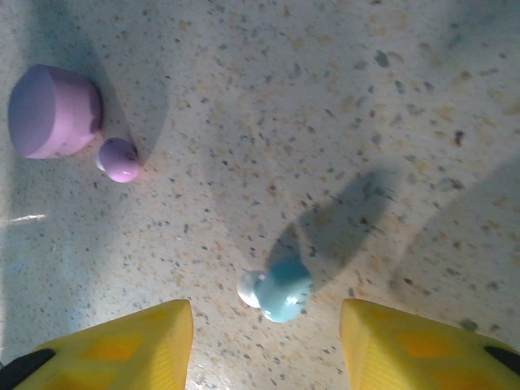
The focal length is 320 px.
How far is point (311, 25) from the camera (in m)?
0.098
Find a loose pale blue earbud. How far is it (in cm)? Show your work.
Pixel: (276, 290)
Edge pixels: (268, 268), (289, 320)
Apparent span = √((289 - 268)² + (320 - 268)²) = 56 px
Actual span ≈ 1.8 cm
Depth = focal length × actual span / apparent span = 320 × 1.8 / 56 = 10.3 cm
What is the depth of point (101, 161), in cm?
14.4
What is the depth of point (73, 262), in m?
0.196
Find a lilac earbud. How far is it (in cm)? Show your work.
Pixel: (120, 158)
Edge pixels: (103, 145), (137, 176)
Apparent span = √((137 - 103)² + (176 - 145)²) = 46 px
Actual span ≈ 2.0 cm
Depth = focal length × actual span / apparent span = 320 × 2.0 / 46 = 13.9 cm
